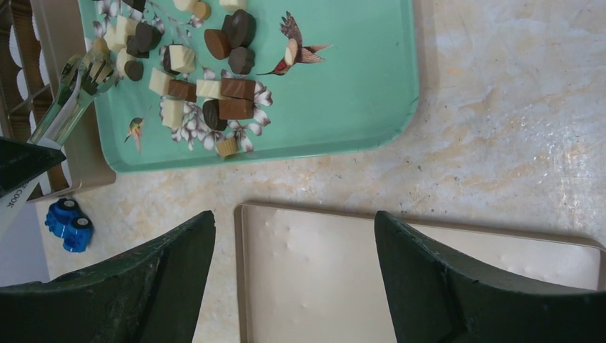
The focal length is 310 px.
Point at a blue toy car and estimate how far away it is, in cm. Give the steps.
Pixel: (68, 223)
Opposite edges: (53, 203), (86, 247)
Apparent size = sqrt((86 - 53)^2 + (247 - 203)^2) = 55 px
Real size: about 9.4 cm
Distance = focal length * real size / apparent size = 310 * 9.4 / 55 = 53.0 cm
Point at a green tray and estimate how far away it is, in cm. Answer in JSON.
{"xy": [337, 107], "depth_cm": 28.4}
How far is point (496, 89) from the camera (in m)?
0.226
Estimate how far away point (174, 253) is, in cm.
9.9
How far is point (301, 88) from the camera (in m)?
0.299
